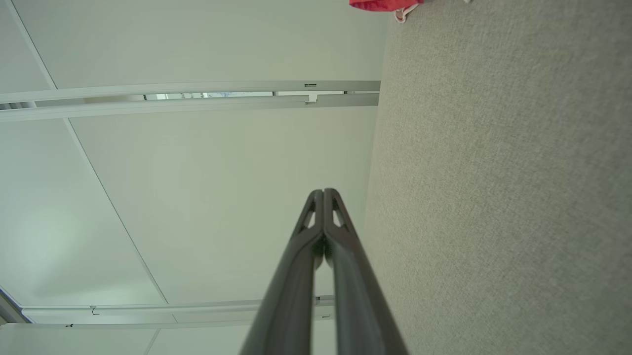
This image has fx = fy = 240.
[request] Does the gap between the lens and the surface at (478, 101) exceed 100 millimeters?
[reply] yep
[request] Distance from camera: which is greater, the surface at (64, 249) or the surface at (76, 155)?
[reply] surface at (64, 249)
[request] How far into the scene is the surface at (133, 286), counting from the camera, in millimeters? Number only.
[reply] 1059
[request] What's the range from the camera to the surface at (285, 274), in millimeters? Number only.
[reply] 67
